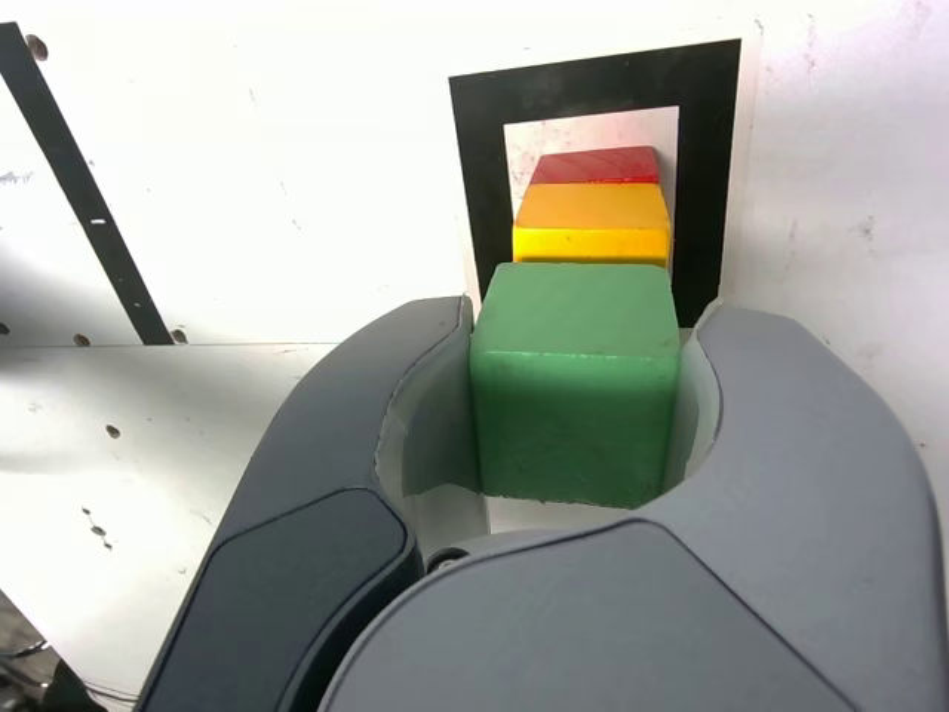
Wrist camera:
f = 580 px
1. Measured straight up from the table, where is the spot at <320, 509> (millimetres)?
Approx. 176mm.
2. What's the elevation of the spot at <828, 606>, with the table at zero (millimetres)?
Approx. 184mm.
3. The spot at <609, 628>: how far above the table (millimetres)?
Approx. 189mm.
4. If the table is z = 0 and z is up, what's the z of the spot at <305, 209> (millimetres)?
Approx. 0mm.
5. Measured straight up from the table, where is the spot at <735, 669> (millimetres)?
Approx. 191mm.
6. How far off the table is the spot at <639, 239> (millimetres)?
Approx. 80mm.
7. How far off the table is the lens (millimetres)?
Approx. 221mm.
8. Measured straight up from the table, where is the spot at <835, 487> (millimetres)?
Approx. 168mm.
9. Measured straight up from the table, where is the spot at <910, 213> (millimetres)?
Approx. 0mm.
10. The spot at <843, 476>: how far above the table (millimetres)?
Approx. 167mm.
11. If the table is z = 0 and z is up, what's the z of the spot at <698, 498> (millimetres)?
Approx. 172mm.
